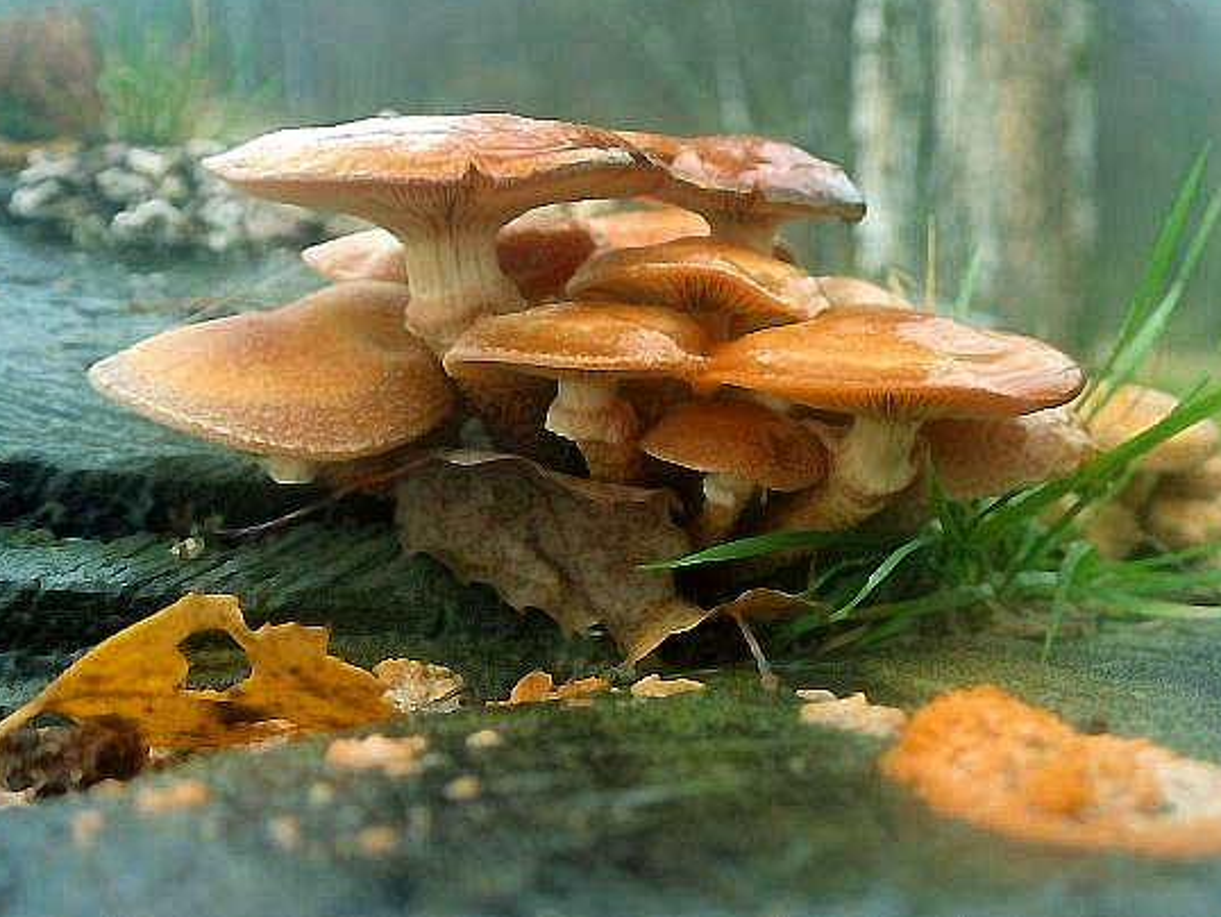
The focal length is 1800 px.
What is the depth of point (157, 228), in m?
0.38
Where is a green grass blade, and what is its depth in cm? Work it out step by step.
Pixel: (1158, 264)
Endpoints: (1110, 371), (1206, 153)
Size in pixels = √((1206 - 1110)² + (371 - 153)²) = 238 px
Real size ≈ 3.8 cm
Depth = focal length × real size / size in pixels = 1800 × 3.8 / 238 = 28.7 cm
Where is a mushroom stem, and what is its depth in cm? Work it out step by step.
Pixel: (854, 477)
Endpoints: (763, 529), (918, 425)
Size in pixels = √((918 - 763)² + (529 - 425)²) = 187 px
Real size ≈ 2.7 cm
Depth = focal length × real size / size in pixels = 1800 × 2.7 / 187 = 26.0 cm
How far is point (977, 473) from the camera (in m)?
0.26
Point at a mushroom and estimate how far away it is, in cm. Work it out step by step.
Pixel: (441, 191)
Endpoints: (205, 164), (645, 191)
Size in pixels = √((645 - 205)² + (191 - 164)²) = 441 px
Real size ≈ 5.8 cm
Depth = focal length × real size / size in pixels = 1800 × 5.8 / 441 = 23.7 cm
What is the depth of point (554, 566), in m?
0.26
